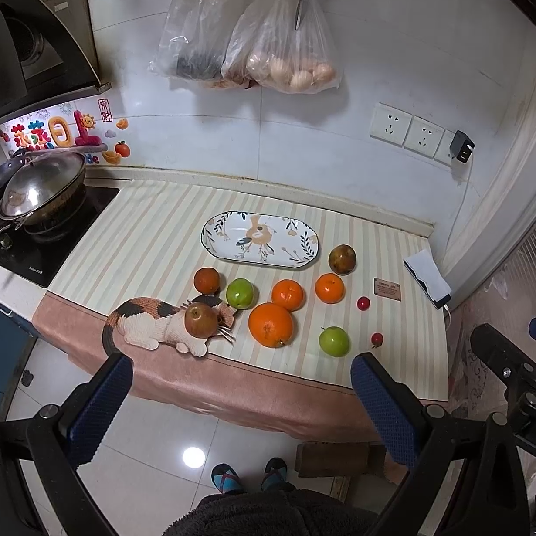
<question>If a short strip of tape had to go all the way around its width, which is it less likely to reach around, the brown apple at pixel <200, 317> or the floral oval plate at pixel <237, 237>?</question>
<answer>the floral oval plate</answer>
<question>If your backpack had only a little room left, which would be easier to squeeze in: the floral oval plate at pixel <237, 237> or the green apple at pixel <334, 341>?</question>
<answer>the green apple</answer>
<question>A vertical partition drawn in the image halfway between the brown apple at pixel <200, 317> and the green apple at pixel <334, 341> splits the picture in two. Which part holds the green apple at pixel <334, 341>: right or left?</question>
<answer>right</answer>
